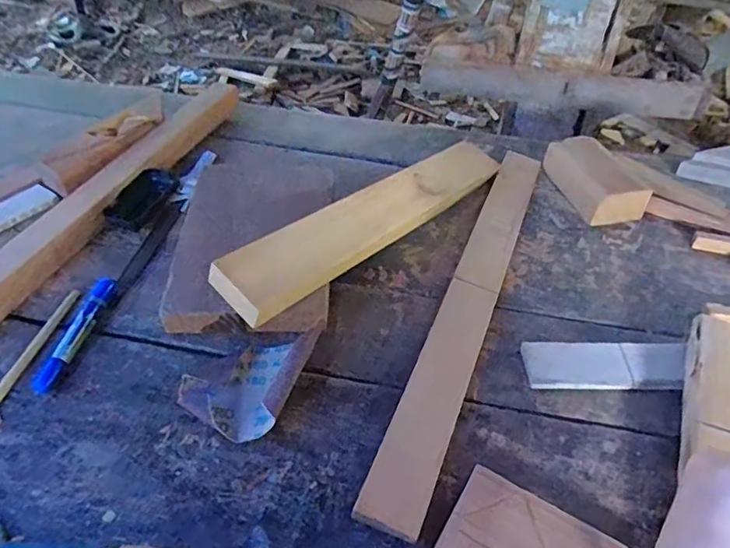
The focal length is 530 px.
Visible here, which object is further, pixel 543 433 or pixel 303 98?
pixel 303 98

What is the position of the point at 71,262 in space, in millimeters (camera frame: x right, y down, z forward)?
(-346, -13, 624)

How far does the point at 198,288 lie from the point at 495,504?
1.120 ft

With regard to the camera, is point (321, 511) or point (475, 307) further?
point (475, 307)

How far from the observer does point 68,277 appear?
2.003 ft

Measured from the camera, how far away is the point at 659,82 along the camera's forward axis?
3.915 ft

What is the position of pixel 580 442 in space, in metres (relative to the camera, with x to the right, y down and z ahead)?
(0.187, 0.146, 0.457)

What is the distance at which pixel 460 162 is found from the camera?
688 mm

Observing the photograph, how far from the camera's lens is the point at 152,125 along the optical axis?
0.786 metres

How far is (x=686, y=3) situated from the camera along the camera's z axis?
109.6 centimetres

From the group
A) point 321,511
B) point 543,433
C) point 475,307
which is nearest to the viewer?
point 321,511

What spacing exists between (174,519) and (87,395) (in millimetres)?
156

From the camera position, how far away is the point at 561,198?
2.402 ft

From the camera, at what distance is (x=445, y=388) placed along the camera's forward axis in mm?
475

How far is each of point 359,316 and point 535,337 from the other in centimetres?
18.2

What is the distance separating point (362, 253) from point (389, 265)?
7.8cm

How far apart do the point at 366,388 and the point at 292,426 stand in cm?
7.9

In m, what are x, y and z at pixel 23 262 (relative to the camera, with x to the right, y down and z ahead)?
(-0.381, -0.013, 0.590)

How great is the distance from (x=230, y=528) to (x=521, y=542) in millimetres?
218

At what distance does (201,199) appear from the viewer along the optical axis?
23.62 inches

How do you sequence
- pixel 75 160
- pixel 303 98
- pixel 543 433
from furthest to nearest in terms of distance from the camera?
pixel 303 98 → pixel 75 160 → pixel 543 433

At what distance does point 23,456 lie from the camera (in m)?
0.450
